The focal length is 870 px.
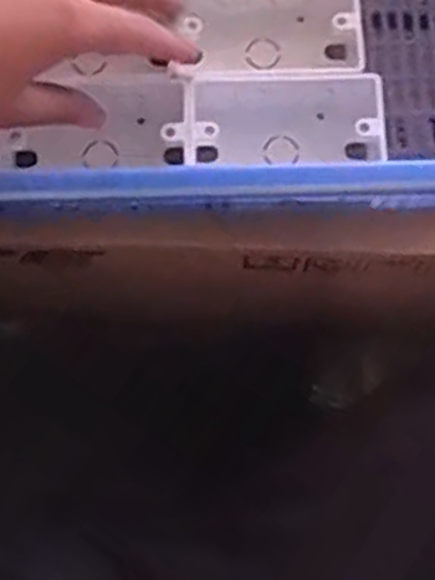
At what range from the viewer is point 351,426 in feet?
1.831

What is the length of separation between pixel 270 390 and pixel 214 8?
24.4 centimetres

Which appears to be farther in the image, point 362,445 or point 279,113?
point 362,445

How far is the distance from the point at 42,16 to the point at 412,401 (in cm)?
32.2

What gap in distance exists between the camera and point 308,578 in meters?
0.539

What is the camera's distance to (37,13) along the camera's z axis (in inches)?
15.40

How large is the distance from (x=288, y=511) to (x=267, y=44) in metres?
0.290

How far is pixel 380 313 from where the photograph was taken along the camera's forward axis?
560 millimetres

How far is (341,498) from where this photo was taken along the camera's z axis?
549 millimetres

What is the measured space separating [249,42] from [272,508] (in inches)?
11.40

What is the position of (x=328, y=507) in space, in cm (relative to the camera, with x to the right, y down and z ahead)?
(6.8, 13.3, 54.8)

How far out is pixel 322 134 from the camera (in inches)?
20.18

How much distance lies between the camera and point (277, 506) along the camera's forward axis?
1.820ft

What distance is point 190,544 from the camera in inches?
21.68

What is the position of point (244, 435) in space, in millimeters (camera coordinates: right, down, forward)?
(17, 93, 566)

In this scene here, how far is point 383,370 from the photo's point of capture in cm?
55.8

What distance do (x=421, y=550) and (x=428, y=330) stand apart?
0.429 ft

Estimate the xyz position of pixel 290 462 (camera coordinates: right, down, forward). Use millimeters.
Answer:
(46, 109, 561)

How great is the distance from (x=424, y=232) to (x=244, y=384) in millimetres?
154

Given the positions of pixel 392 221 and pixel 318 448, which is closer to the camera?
pixel 392 221

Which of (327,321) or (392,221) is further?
(327,321)
